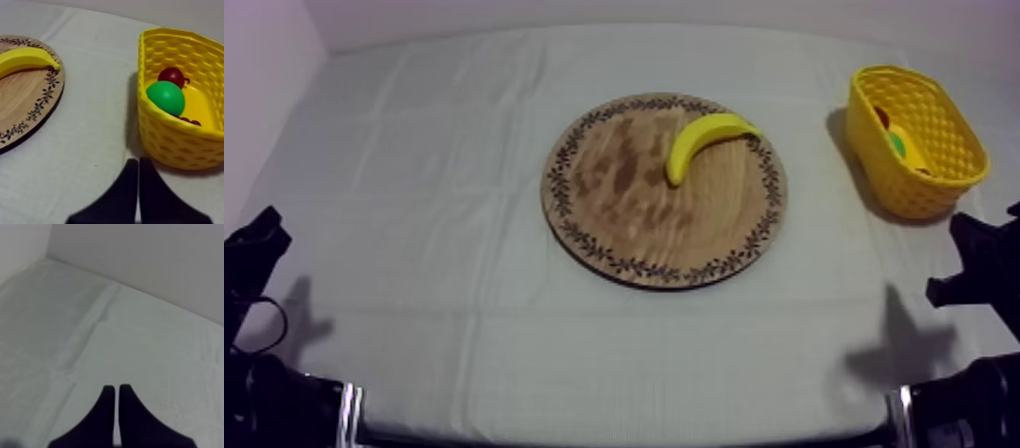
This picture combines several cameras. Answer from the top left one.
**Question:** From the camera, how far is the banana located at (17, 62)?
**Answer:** about 37.3 cm

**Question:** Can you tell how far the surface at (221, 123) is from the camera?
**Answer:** about 34.9 cm

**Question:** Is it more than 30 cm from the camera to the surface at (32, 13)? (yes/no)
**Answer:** yes

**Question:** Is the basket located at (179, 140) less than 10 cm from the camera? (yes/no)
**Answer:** no

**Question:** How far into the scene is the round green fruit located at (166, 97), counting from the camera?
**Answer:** about 32.0 cm

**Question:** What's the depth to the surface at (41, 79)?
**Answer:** about 37.5 cm

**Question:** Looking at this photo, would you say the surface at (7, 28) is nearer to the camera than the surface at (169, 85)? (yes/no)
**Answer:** no

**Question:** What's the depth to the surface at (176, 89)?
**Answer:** about 33.0 cm

